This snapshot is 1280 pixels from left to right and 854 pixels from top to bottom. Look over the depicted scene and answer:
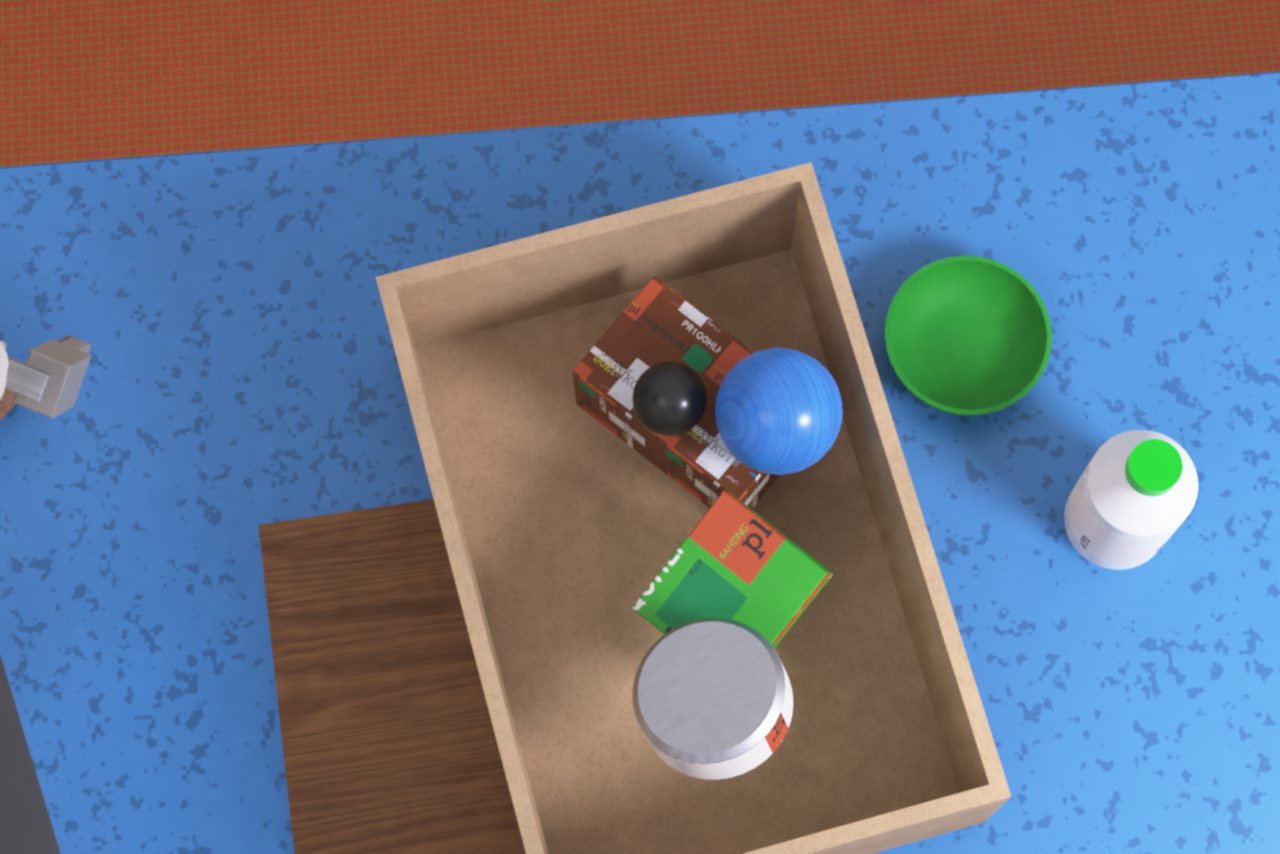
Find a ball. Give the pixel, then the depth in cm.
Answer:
(669, 398), 141.5 cm

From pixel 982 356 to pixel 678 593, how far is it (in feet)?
0.87

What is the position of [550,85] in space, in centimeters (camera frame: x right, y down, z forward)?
(-8.6, -33.0, 241.3)

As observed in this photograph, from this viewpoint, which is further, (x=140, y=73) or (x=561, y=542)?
(x=140, y=73)

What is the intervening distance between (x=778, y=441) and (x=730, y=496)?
0.160 feet

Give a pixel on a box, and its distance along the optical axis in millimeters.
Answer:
(734, 575), 1409 millimeters

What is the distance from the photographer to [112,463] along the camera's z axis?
1530 mm

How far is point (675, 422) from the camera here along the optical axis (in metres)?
1.42

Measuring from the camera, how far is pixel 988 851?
146.1 cm

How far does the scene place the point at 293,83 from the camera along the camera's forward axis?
2417mm

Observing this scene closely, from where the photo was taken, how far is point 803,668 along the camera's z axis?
148.6 cm

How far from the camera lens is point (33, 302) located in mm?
1559

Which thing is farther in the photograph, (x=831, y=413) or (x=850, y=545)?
(x=850, y=545)

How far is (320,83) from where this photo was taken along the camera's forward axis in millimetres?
2417

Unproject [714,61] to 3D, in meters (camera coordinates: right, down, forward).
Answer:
(0.072, -0.354, 2.418)

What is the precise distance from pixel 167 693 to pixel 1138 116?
0.70m

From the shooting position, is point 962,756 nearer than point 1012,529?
Yes

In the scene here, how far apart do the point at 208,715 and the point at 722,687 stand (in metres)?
0.33

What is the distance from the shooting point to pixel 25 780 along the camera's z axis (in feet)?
3.25
